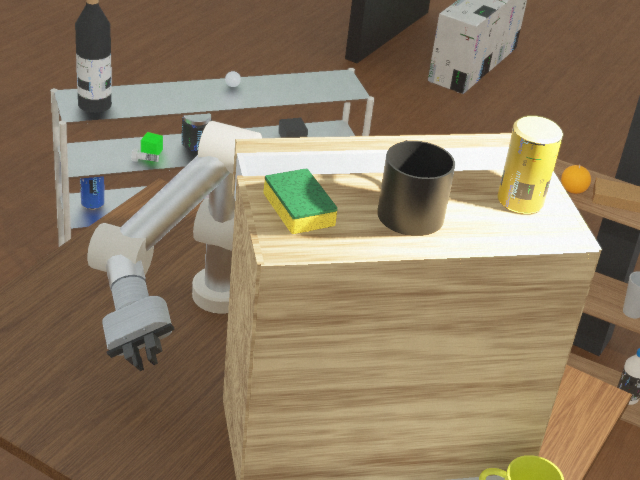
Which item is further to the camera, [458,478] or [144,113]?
[144,113]

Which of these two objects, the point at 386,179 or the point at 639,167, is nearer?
the point at 386,179

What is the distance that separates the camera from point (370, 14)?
472.9cm

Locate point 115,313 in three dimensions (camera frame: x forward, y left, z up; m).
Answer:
(1.783, 0.318, -0.114)

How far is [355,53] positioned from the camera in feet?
15.707

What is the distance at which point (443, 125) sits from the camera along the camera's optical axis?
4475mm

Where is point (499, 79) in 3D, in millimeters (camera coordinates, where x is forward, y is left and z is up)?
(4822, -755, 675)

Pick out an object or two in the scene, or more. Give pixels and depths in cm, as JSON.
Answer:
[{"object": "mug", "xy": [414, 195], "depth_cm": 147.9}, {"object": "can", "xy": [529, 164], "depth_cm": 153.1}]

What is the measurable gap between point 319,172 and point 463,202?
247 millimetres

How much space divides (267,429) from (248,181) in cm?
35.1

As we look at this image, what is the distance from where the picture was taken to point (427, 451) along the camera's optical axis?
171.3 cm

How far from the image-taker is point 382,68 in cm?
480.1

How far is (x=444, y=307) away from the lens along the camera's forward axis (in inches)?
60.57

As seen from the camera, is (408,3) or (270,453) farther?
(408,3)

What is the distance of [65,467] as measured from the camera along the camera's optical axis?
171.1 centimetres

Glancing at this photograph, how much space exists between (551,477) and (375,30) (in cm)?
336.4

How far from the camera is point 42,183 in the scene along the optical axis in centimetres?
391.0

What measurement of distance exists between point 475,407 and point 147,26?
356.1 cm
